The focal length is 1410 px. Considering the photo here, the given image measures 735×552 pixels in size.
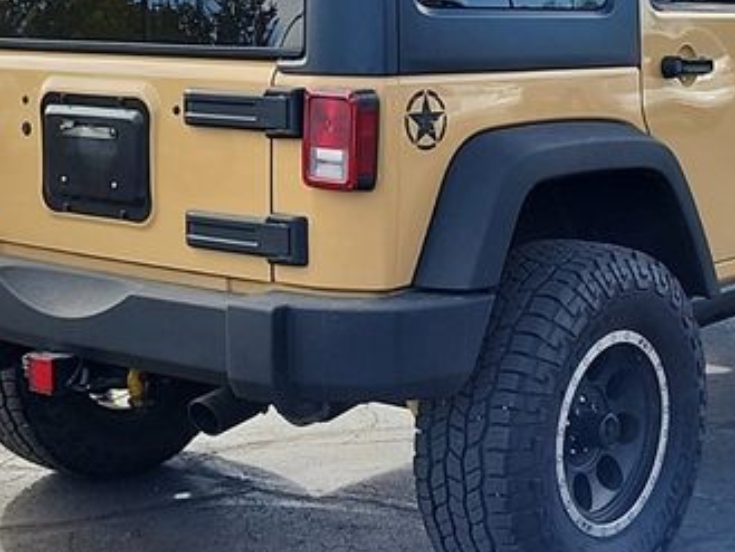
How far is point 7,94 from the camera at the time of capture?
3.64 m

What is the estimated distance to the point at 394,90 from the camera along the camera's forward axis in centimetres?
296

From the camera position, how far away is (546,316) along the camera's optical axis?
10.5ft

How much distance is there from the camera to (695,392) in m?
3.61

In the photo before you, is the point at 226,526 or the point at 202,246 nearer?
the point at 202,246

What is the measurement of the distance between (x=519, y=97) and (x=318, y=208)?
58 cm

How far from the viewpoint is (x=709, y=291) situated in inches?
149

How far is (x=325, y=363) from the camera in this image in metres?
2.94

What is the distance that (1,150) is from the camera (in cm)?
369

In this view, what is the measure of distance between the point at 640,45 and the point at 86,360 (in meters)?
1.63

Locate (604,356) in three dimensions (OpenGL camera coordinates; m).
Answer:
(0.58, -0.20, -3.42)

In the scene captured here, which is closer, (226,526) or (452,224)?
(452,224)

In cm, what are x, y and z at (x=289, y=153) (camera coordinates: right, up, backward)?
(-17, 26, -302)

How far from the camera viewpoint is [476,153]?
10.1 ft

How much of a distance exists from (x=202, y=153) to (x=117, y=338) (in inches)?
18.8

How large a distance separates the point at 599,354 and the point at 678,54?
2.92 ft

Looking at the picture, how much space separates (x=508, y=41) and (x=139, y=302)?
1032mm

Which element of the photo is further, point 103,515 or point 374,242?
point 103,515

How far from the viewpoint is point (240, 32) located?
314 cm

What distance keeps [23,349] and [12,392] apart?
36 centimetres

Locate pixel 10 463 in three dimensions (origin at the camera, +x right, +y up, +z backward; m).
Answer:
(-1.14, -0.60, -4.65)
